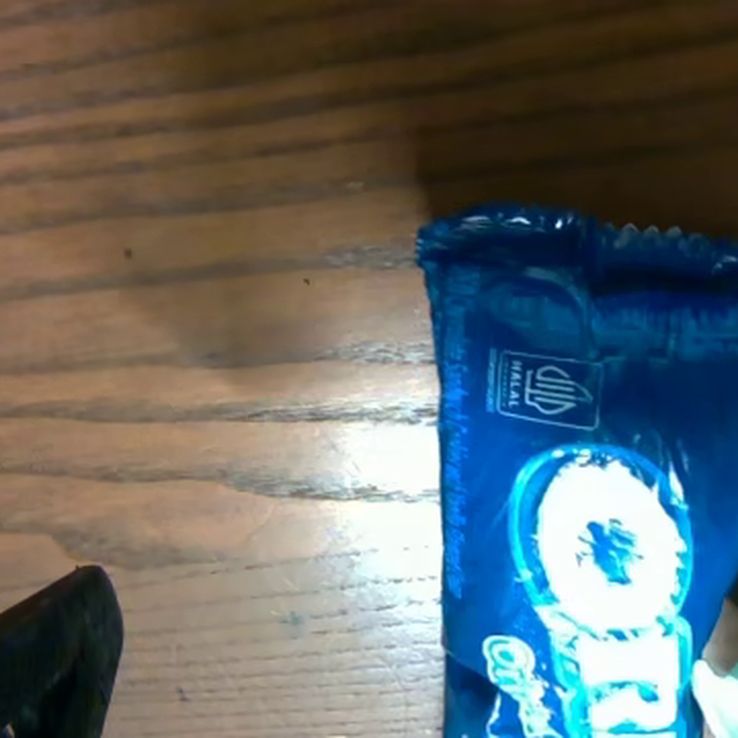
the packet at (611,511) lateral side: right
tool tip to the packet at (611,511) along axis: 1cm
